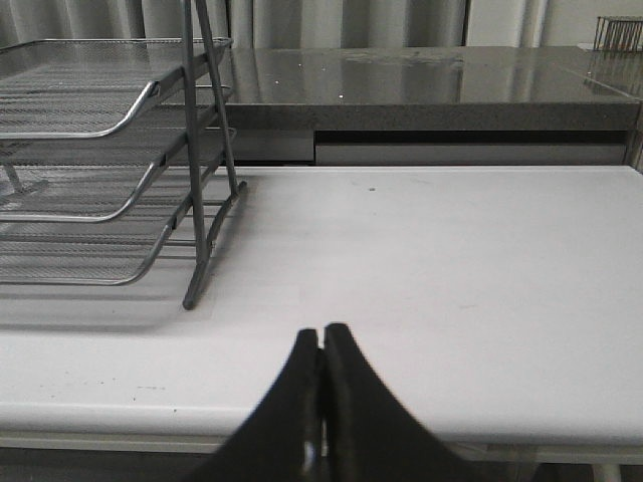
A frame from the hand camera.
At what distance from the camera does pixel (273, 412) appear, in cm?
~7.7 cm
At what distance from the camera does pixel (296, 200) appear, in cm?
~64.1 cm
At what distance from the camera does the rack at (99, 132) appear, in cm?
~35.8 cm
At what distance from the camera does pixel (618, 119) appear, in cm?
~68.3 cm
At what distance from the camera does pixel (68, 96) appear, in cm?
~48.7 cm
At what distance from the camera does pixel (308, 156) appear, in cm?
~74.1 cm
